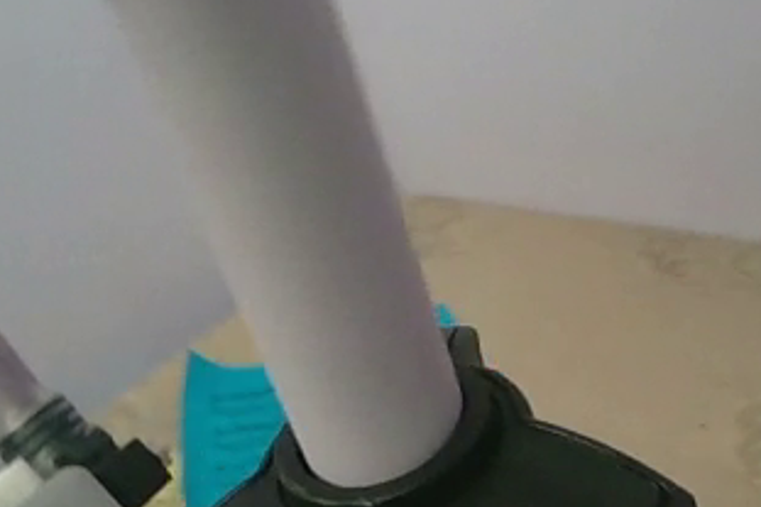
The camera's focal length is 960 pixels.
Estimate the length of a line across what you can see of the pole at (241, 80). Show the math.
Actual size ~ 1.6 cm
Endpoints: (167, 113), (343, 37)
Size in the image = sqrt((343 - 167)**2 + (113 - 37)**2) = 192 px
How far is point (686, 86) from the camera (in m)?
0.66
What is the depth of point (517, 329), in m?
0.69
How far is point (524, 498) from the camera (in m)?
0.10
